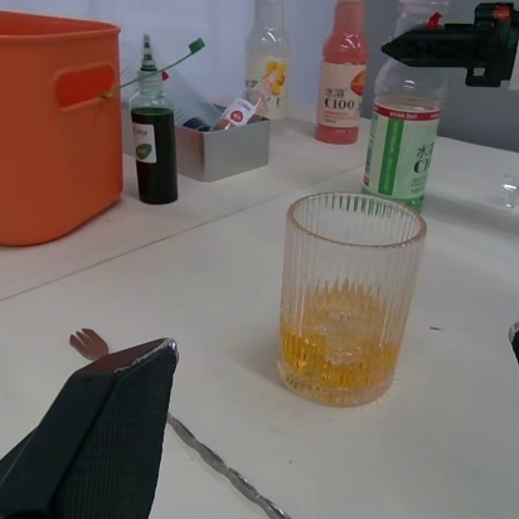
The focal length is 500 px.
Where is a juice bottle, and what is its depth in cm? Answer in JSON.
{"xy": [343, 76], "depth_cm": 66.2}
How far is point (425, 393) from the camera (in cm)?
27.6
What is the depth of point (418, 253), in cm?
23.1
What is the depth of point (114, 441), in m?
0.070
